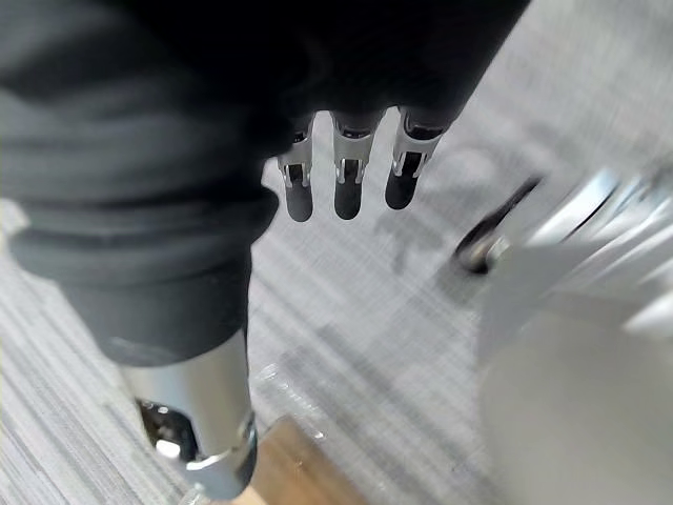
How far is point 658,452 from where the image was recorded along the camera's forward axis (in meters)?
0.15

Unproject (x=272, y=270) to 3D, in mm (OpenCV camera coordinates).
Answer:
(-102, 11, 605)

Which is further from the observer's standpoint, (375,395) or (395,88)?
(375,395)

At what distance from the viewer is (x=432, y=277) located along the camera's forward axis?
0.55m

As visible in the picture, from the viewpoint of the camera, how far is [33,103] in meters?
0.04

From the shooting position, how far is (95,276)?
0.06 m

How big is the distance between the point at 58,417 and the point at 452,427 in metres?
0.90

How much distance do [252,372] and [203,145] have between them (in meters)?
0.61

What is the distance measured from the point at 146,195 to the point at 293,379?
582 millimetres

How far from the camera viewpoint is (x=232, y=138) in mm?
53

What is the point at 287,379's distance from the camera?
0.59 meters

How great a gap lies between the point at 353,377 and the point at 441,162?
0.41 meters

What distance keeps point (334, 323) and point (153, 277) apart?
526 mm

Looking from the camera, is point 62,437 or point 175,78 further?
point 62,437

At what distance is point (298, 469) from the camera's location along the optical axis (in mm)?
581

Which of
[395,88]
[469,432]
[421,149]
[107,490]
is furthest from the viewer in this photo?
[107,490]

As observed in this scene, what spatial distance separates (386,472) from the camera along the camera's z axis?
1.798 feet

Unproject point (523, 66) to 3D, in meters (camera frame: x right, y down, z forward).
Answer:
(0.324, -0.327, 0.519)

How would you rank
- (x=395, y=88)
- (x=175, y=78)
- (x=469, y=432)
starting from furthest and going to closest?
1. (x=469, y=432)
2. (x=395, y=88)
3. (x=175, y=78)

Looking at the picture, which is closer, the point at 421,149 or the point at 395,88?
the point at 395,88

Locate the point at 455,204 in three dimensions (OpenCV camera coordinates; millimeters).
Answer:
(220, -104, 541)

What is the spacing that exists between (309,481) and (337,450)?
77 millimetres

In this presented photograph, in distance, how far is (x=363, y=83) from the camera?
0.06 meters
